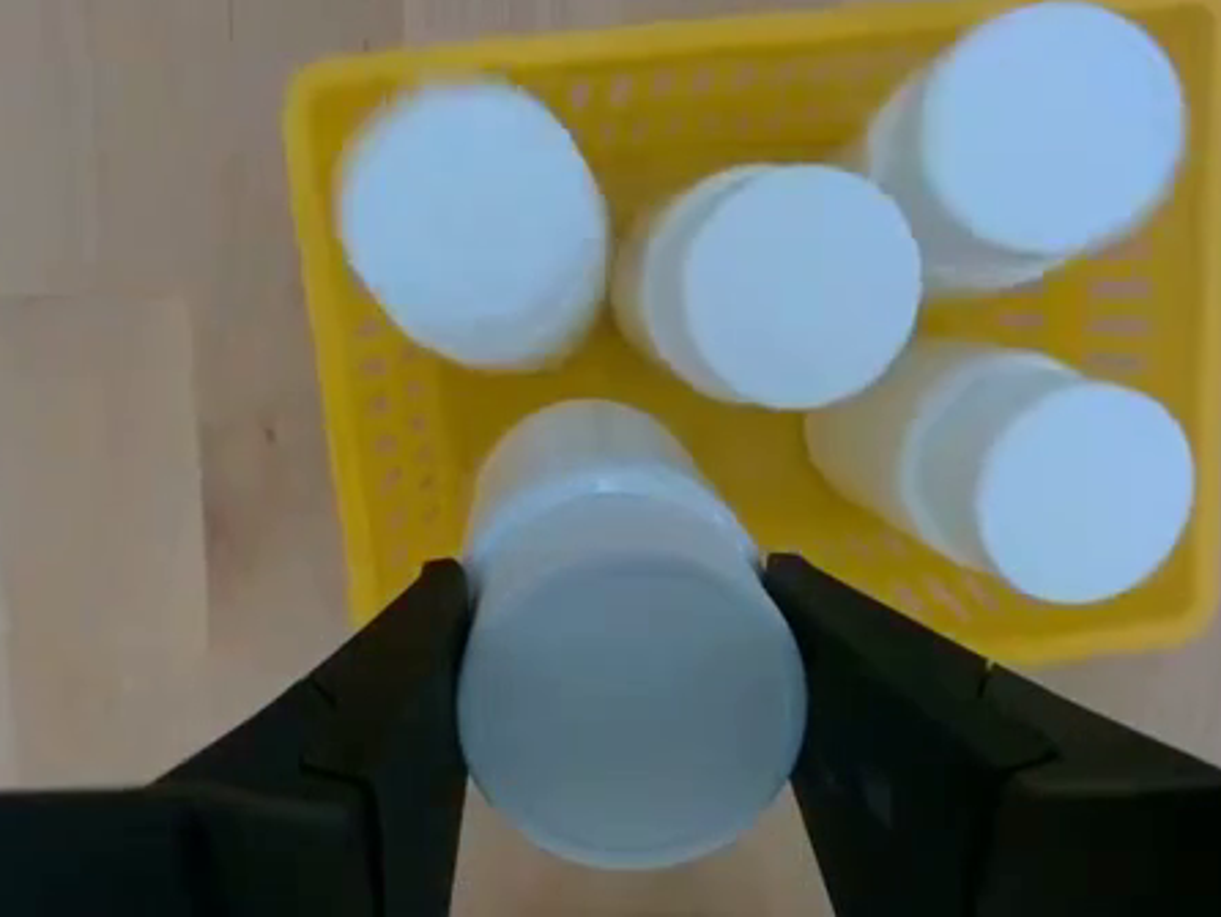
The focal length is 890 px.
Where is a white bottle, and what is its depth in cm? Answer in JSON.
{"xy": [1025, 140], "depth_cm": 12.8}
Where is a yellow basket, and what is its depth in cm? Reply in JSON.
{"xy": [436, 409], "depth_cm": 18.6}
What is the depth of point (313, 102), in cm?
14.2
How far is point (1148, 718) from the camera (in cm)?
22.3
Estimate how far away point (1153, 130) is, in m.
0.129
